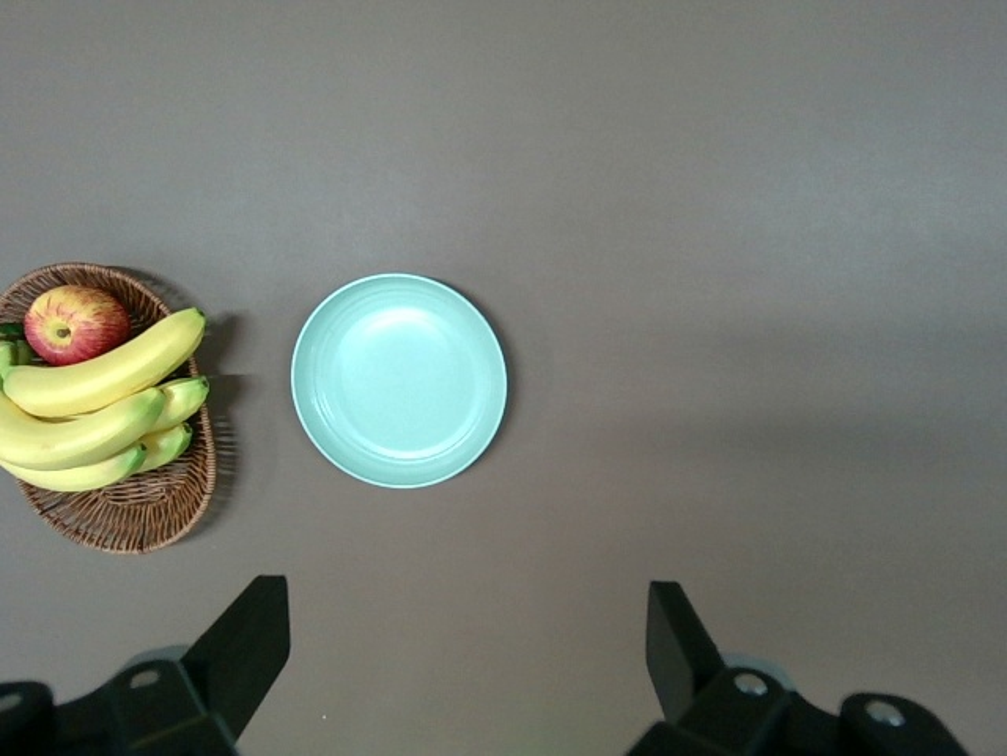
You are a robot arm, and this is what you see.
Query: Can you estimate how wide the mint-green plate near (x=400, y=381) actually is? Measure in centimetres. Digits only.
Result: 20.1
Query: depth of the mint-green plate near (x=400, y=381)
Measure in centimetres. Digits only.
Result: 57.9
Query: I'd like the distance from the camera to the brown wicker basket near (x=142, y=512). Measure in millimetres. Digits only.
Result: 608
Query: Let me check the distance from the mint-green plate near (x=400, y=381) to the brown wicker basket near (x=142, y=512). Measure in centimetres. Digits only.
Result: 29.7
